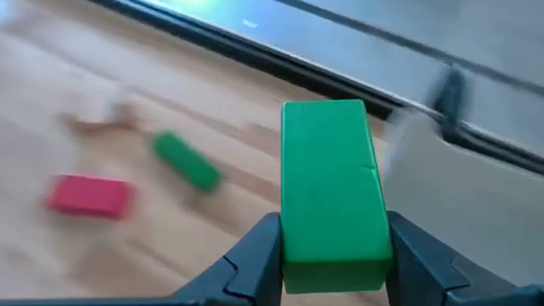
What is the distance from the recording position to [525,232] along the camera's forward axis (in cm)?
29.5

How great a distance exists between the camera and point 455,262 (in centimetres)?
6.9

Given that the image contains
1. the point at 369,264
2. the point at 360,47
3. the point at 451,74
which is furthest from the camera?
the point at 360,47

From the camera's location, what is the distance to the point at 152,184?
1.075 ft

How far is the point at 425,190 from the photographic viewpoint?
1.043 feet

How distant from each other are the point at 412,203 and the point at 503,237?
8.4 cm

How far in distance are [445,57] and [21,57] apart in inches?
70.64

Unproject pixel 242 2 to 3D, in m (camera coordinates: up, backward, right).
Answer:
(0.833, -1.969, -0.157)

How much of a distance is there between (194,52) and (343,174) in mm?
366

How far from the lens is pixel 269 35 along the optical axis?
5.951ft

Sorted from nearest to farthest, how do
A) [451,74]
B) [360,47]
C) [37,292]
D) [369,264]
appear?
[369,264]
[37,292]
[451,74]
[360,47]

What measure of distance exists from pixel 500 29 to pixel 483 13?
150 mm

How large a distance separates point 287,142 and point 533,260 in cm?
29.5

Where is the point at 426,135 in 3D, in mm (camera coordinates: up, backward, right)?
(15, -283, 131)

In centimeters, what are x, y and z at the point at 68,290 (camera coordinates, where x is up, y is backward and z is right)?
(-10.8, -27.5, -15.9)

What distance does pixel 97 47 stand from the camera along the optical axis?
433 mm

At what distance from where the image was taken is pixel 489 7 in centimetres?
196.9

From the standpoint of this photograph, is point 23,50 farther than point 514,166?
Yes

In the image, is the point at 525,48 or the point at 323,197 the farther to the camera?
the point at 525,48

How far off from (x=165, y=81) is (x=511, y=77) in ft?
6.045

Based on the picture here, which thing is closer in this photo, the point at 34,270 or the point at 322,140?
the point at 322,140

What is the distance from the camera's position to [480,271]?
0.065m

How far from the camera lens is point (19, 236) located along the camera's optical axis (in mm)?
300
